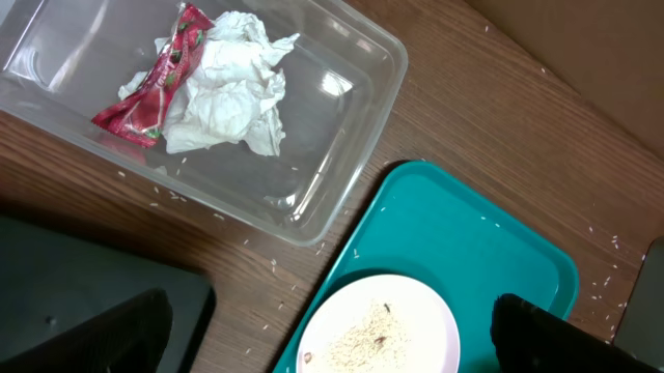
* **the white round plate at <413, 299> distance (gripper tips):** 0.315 m
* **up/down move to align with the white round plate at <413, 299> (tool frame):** Down by 0.211 m
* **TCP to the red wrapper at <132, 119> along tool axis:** 0.217 m
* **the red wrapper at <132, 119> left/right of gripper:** Left
